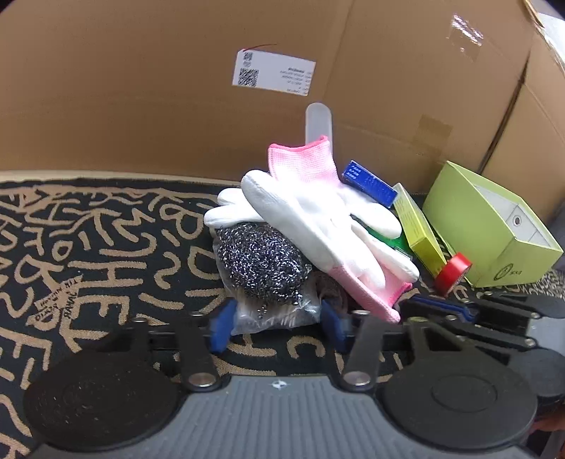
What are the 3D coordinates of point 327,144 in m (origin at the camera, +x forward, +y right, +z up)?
(0.230, 0.046, 0.088)

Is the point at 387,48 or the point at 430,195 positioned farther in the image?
the point at 430,195

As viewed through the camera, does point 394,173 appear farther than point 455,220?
Yes

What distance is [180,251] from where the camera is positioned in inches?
7.44

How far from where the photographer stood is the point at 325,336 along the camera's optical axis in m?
0.163

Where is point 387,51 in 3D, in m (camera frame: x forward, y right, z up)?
(0.213, 0.118, 0.204)

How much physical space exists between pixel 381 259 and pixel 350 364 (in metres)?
0.126

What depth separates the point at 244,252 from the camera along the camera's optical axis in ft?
0.438

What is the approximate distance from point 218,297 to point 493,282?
1.076ft

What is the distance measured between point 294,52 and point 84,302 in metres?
0.273

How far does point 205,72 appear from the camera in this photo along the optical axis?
8.14 inches

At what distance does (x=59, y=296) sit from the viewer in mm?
125

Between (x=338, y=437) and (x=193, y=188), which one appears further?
(x=193, y=188)

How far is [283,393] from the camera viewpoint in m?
0.057

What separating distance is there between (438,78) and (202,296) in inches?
14.02

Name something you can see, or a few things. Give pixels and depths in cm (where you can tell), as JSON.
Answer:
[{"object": "scourer", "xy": [263, 265], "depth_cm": 12.9}, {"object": "clear bag", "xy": [272, 314]}, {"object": "white printed label", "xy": [274, 72], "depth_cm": 21.8}]

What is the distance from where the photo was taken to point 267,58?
207mm

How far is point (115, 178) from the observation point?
240mm
